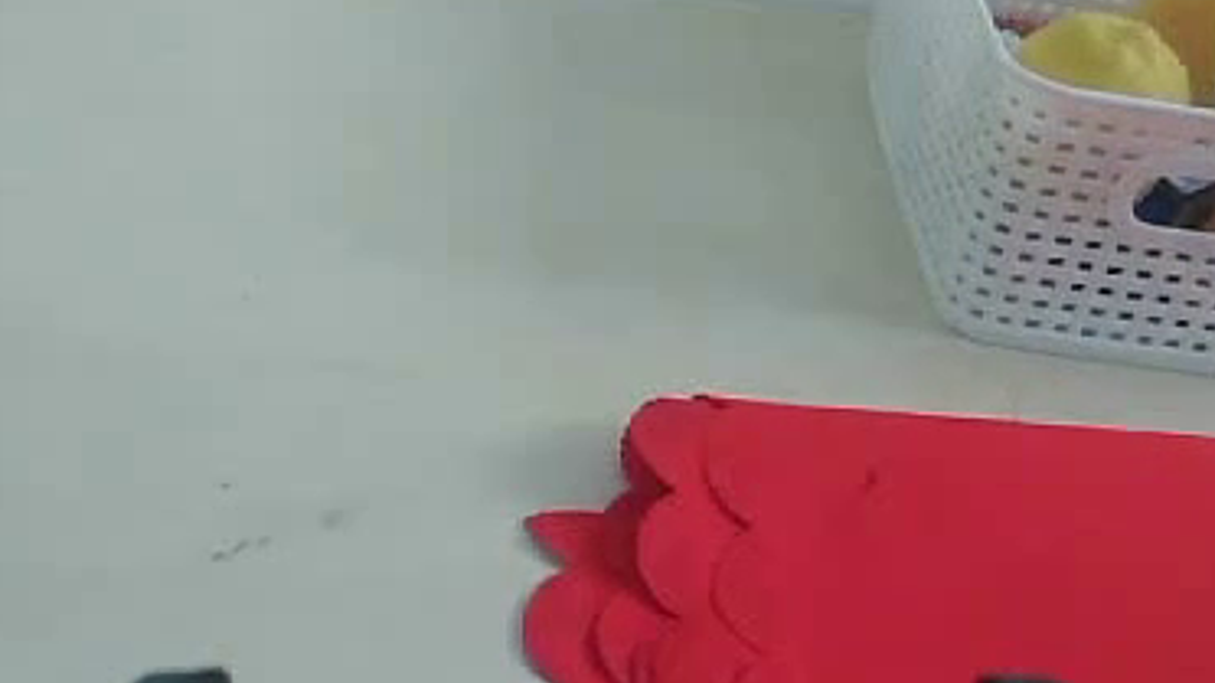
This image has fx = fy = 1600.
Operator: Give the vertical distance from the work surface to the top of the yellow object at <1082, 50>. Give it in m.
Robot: 0.096 m
